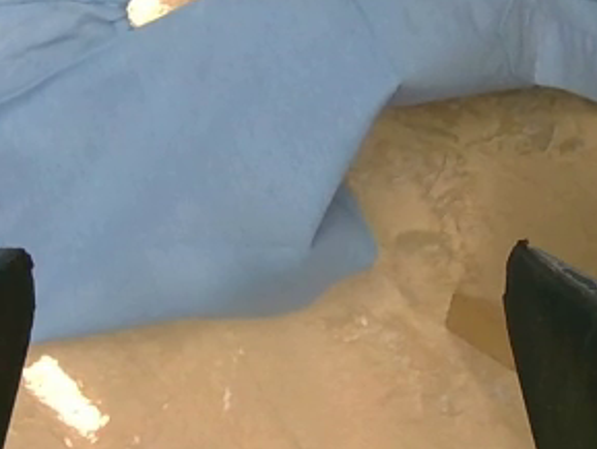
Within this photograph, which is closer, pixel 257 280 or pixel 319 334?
pixel 257 280

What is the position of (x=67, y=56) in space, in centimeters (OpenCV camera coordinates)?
(-8.3, -6.0, 28.5)

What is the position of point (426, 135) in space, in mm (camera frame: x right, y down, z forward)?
(51, -36, 327)

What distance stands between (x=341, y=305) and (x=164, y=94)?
109 millimetres

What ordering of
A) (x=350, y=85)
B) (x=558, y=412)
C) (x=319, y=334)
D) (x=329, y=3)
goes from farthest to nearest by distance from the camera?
(x=319, y=334)
(x=329, y=3)
(x=350, y=85)
(x=558, y=412)

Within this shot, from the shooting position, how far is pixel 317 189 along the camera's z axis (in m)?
0.252

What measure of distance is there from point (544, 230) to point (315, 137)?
0.139m

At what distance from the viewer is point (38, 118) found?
0.932ft

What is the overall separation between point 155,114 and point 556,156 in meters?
0.168

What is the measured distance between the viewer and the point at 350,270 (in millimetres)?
288

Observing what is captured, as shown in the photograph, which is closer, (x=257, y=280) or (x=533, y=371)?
(x=533, y=371)

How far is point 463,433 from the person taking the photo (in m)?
0.350

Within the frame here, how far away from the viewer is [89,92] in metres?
0.288

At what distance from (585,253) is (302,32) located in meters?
0.165

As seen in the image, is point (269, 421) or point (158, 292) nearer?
point (158, 292)

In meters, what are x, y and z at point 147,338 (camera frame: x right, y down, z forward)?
(-0.058, 0.043, 0.312)

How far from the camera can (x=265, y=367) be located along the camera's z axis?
325 millimetres

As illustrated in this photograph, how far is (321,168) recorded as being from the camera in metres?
0.252

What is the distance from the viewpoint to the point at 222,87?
0.280 meters

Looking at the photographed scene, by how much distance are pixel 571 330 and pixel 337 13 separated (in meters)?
0.178

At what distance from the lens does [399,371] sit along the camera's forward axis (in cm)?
33.9

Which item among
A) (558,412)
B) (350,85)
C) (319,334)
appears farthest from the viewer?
(319,334)

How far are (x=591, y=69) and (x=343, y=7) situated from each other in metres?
0.117
